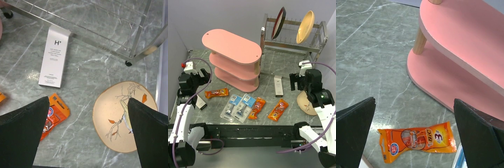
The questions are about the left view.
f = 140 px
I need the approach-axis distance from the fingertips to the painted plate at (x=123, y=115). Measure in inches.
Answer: Roughly 4.2 inches ahead of the tips.
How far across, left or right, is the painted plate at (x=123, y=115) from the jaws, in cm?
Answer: 9.6 centimeters right to line up with the painted plate at (x=123, y=115).
